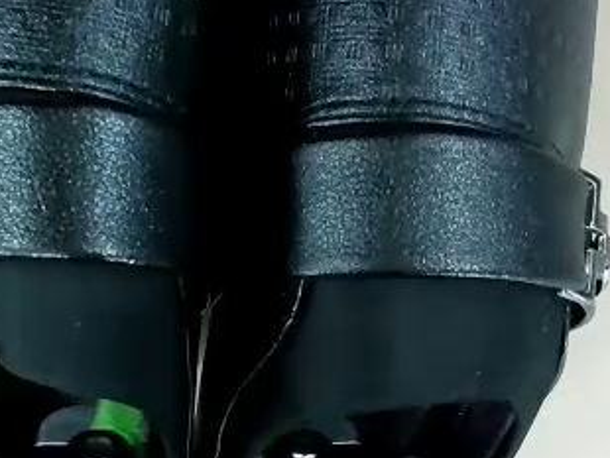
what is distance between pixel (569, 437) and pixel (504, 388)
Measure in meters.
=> 0.191 m
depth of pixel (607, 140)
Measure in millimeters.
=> 206 mm
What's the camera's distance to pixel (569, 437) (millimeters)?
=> 274 mm
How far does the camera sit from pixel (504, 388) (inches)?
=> 4.4 in
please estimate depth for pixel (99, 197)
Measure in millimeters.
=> 90 mm
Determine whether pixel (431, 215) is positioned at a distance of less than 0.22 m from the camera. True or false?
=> True
